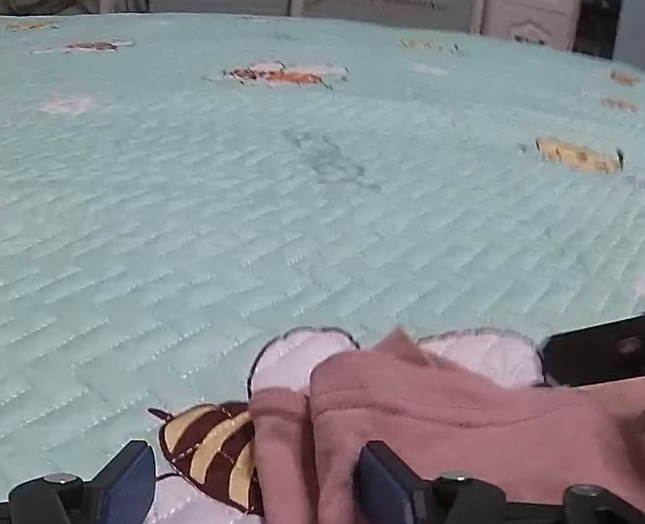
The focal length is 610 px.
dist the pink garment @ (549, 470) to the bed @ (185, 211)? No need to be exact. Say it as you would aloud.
Twenty-four centimetres
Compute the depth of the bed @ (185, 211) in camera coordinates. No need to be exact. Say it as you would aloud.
Thirty-three centimetres
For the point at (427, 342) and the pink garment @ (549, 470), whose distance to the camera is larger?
The point at (427, 342)
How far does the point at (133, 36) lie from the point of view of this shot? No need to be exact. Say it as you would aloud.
Eighty-seven centimetres
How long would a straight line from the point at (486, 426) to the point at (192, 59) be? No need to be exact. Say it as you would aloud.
Sixty-six centimetres
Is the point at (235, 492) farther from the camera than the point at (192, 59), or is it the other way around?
The point at (192, 59)
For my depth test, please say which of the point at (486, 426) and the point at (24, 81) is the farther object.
The point at (24, 81)
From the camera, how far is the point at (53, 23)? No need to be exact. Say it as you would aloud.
One hundred two centimetres
